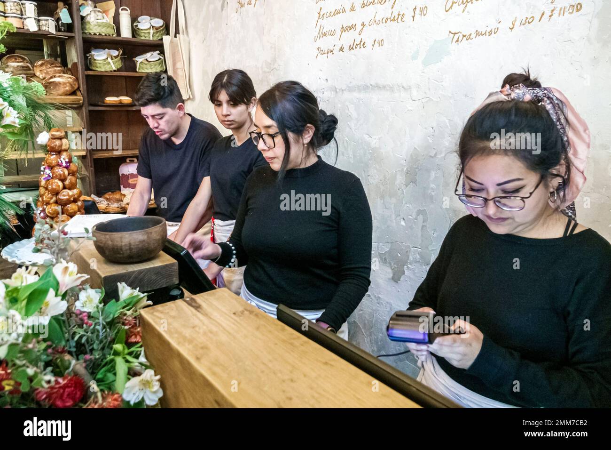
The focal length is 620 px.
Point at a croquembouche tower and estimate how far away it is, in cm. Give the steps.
Pixel: (58, 181)
Edges: (57, 128), (59, 223)
Span in pixels = sqrt((59 - 57)^2 + (223 - 128)^2) = 95 px
Physical span ≈ 31.3 cm
Distance = focal length * physical span / span in pixels = 620 * 31.3 / 95 = 204.3 cm
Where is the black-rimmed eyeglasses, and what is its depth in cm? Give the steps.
Pixel: (497, 200)
Edges: (454, 194), (529, 197)
Span in pixels = sqrt((529 - 454)^2 + (197 - 194)^2) = 75 px
Physical span ≈ 13.3 cm
Distance = focal length * physical span / span in pixels = 620 * 13.3 / 75 = 109.9 cm
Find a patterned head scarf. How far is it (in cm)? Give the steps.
Pixel: (566, 131)
Edges: (522, 84), (575, 218)
Span in pixels = sqrt((575 - 522)^2 + (218 - 84)^2) = 144 px
Physical span ≈ 26.0 cm
Distance = focal length * physical span / span in pixels = 620 * 26.0 / 144 = 111.9 cm
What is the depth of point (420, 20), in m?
1.76
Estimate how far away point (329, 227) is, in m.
1.50
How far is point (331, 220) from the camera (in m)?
1.50
